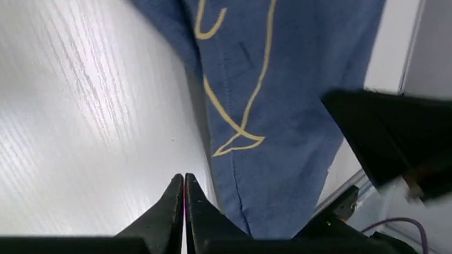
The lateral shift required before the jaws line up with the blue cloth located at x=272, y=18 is 7.2 cm to the right.
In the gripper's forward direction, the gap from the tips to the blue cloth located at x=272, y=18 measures 15.2 cm.
